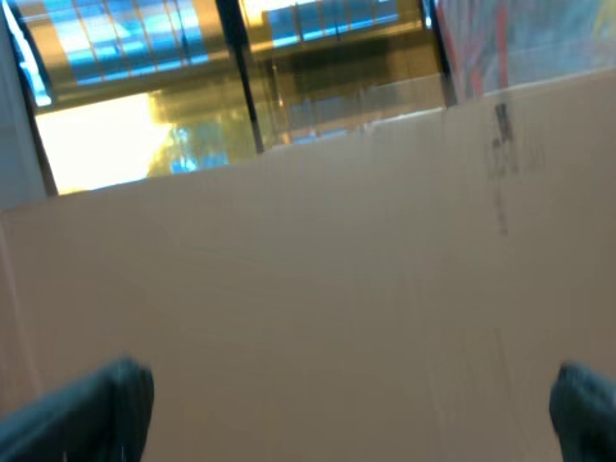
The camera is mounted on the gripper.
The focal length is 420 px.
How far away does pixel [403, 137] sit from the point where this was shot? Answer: About 0.706m from the camera.
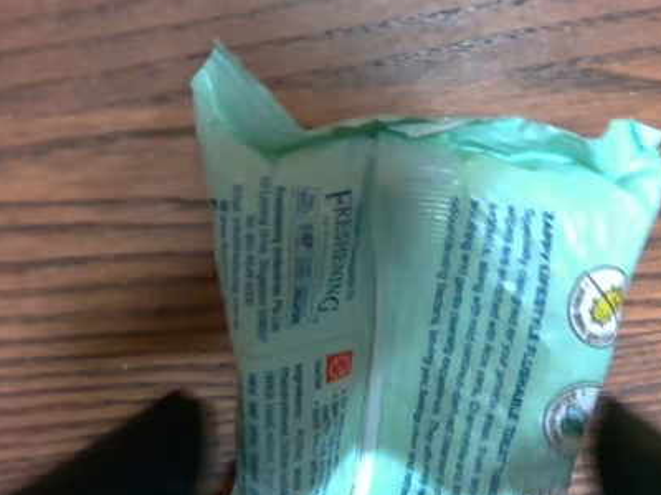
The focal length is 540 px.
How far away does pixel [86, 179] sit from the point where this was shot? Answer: About 0.113m from the camera.
